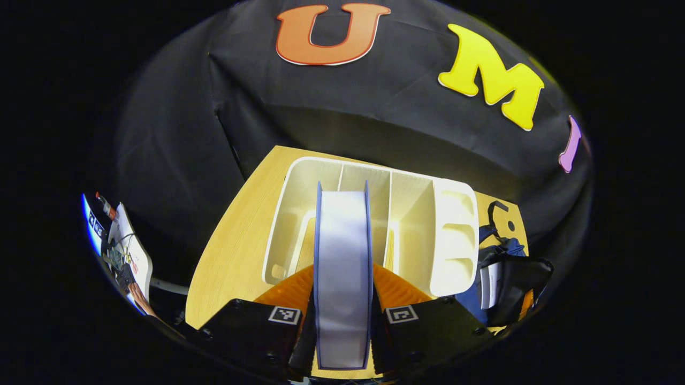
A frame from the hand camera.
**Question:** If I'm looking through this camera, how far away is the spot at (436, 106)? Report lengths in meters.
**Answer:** That's 0.322 m.

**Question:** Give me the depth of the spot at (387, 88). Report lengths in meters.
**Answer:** The depth is 0.322 m.

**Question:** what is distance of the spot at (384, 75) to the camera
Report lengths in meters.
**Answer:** Close to 0.294 m.

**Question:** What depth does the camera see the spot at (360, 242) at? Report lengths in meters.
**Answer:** Its depth is about 0.102 m.

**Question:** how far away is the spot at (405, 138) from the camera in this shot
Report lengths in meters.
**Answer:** Its depth is about 0.421 m.

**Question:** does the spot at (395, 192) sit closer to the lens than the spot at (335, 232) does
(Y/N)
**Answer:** N

